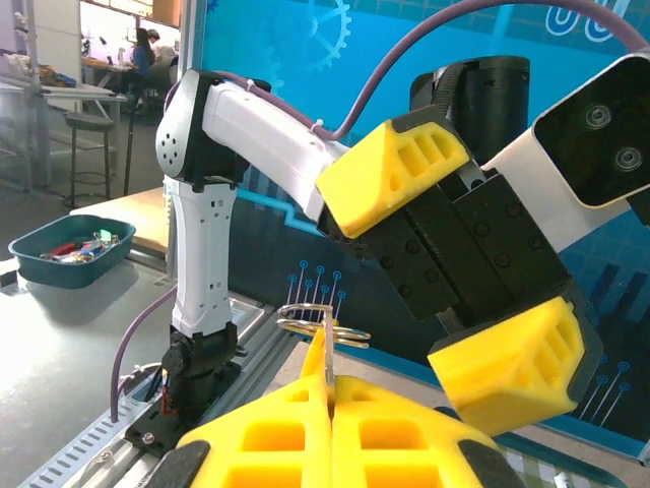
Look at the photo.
**Question:** How distant is the spot at (558, 401) from the spot at (298, 262), in centimetres?
**Answer:** 72.6

**Question:** Okay, how far behind the spot at (323, 180) does the spot at (434, 303) sit, in centimetres?
**Answer:** 4.7

**Question:** please estimate depth for the spot at (558, 401)
(in centimetres)
**Answer:** 11.6

**Question:** Estimate depth: the spot at (56, 43). (in centimetres)
**Answer:** 354.7

